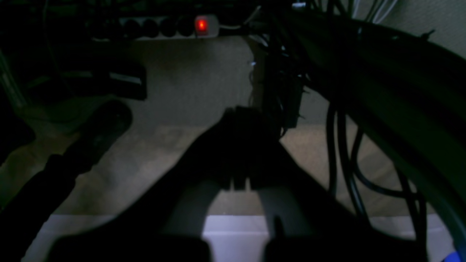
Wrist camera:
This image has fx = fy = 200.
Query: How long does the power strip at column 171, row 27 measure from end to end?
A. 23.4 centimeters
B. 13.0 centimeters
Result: A. 23.4 centimeters
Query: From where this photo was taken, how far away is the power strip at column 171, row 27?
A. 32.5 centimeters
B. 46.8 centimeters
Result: B. 46.8 centimeters
